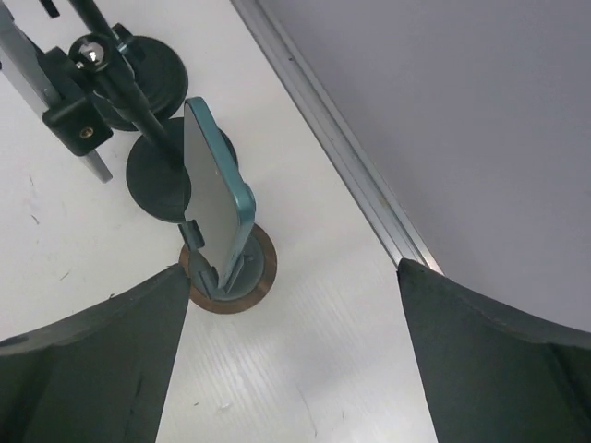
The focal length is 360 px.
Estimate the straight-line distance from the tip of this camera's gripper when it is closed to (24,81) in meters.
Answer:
0.149

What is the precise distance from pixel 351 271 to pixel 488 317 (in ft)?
0.854

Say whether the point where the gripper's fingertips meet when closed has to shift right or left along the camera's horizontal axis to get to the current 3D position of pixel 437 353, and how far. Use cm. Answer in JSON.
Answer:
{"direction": "right", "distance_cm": 4.5}

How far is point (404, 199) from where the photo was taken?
38.6 cm

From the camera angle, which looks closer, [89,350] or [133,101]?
[89,350]

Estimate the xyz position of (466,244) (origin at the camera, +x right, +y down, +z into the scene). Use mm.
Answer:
(151, 16, 319)

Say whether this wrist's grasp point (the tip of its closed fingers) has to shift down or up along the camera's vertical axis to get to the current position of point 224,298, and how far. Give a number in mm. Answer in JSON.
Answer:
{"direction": "down", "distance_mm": 48}

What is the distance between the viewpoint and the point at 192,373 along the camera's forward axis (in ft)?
1.052

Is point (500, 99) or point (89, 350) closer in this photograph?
point (89, 350)

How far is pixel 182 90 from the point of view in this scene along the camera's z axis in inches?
15.24

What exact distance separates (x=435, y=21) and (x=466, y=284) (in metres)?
0.237

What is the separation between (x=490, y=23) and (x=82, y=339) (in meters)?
0.239

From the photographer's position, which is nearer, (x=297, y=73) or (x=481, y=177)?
(x=481, y=177)

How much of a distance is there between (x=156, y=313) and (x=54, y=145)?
1.170 ft

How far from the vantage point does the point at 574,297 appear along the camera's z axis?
0.235 meters

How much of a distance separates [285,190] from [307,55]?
0.192m

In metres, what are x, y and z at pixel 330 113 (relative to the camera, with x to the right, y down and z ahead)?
(0.040, -0.136, 0.433)

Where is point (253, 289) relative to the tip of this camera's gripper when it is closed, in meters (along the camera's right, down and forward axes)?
(-0.038, 0.041, 0.184)

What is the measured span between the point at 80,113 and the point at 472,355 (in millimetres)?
199

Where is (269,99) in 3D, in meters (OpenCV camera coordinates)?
(-0.030, -0.140, 0.395)

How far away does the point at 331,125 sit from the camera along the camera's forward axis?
0.422 m

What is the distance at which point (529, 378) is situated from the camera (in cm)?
6.6

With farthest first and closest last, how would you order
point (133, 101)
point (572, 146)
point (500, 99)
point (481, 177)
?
1. point (481, 177)
2. point (133, 101)
3. point (500, 99)
4. point (572, 146)

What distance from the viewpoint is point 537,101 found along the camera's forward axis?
194 mm

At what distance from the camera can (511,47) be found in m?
0.194

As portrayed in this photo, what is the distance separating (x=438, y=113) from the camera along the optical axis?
0.273 meters

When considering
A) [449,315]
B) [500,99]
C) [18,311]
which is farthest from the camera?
[18,311]
